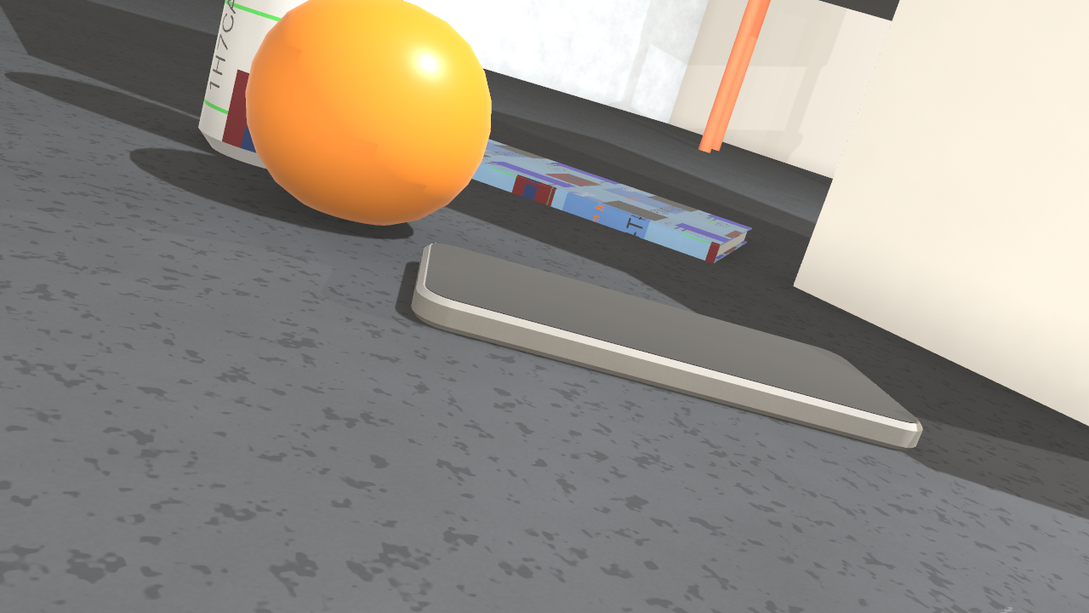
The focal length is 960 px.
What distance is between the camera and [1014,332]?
0.409 meters

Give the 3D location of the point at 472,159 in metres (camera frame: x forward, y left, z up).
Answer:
(0.322, 0.024, 0.049)

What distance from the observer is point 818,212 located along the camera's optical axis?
1.217m

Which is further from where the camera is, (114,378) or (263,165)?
(263,165)

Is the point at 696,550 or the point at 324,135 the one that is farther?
the point at 324,135

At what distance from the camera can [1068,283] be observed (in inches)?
15.49

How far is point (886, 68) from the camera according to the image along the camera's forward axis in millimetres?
478

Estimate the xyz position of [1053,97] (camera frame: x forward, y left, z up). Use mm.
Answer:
(407, -216, 89)

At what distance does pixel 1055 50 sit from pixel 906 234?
10.0 centimetres

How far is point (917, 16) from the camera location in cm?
46.6

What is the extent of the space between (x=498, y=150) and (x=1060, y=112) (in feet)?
1.100

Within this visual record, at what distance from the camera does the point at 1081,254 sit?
15.36 inches

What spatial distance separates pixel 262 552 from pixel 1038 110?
1.302 feet

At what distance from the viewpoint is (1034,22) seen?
0.417m

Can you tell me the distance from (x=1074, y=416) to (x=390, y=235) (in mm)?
280

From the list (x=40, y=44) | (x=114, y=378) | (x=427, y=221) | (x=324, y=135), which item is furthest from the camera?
(x=40, y=44)

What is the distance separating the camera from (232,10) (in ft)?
1.214

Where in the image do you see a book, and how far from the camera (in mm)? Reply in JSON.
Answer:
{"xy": [610, 203], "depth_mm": 531}
